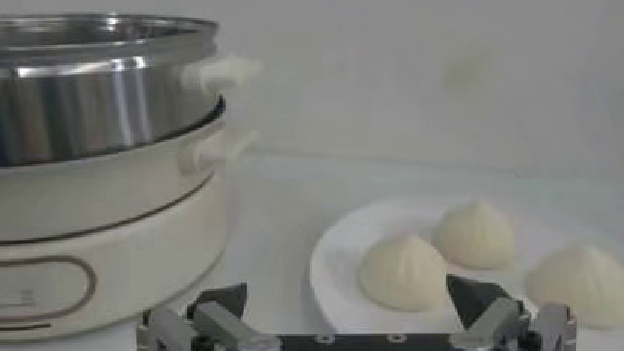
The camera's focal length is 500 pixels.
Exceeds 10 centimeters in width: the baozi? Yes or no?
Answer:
no
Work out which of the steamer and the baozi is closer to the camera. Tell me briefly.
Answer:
The steamer is closer to the camera.
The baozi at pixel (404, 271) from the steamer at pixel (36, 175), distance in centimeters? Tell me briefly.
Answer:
Roughly 28.9 centimeters in a straight line.
